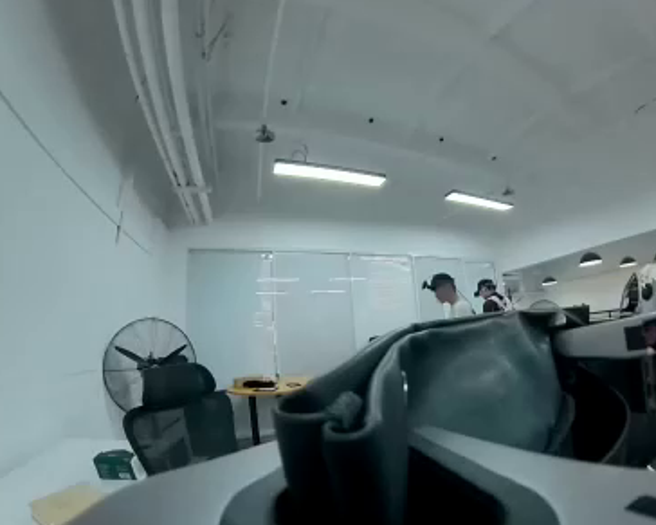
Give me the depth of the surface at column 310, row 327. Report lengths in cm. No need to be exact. 369cm
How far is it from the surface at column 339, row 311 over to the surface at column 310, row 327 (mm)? 474mm
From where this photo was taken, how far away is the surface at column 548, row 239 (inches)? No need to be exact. 163in
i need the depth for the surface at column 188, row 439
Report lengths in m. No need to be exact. 1.04m
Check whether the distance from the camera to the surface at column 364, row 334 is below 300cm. No
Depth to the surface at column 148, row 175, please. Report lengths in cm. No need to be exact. 277cm
